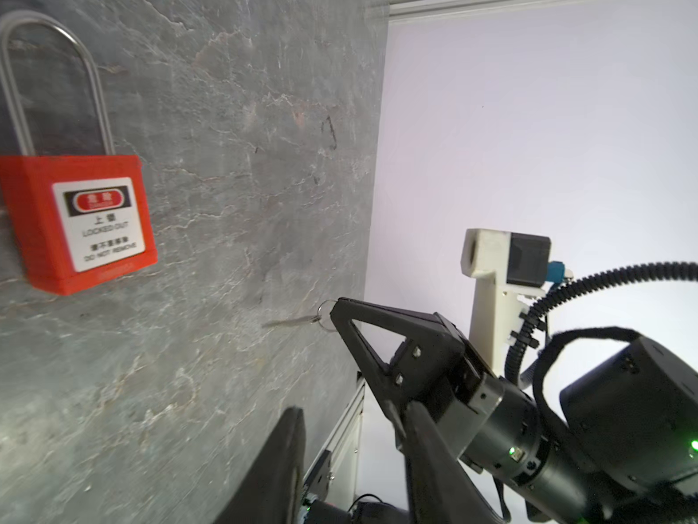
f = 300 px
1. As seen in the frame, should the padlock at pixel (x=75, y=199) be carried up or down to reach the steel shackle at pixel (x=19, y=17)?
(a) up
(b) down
(a) up
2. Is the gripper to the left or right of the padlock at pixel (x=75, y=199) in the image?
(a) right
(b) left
(a) right
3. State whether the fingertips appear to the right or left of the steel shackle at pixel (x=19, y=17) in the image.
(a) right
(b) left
(a) right
